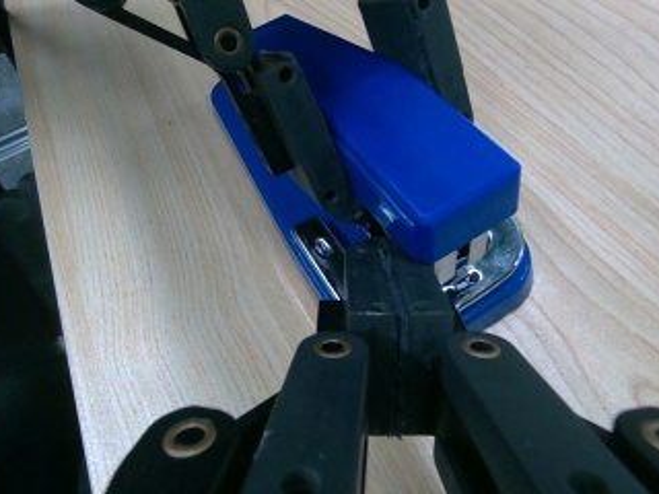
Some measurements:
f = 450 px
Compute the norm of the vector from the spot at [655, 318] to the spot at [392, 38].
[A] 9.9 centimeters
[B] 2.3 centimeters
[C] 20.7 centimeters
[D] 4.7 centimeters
A
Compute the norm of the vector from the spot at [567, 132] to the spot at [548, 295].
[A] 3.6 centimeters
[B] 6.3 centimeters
B
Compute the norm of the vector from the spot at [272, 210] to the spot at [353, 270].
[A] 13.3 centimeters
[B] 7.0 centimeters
B
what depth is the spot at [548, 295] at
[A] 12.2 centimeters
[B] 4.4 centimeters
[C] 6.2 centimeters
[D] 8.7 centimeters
A
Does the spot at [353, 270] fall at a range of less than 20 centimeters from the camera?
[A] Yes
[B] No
A
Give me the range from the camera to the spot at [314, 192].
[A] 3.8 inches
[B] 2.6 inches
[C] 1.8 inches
A
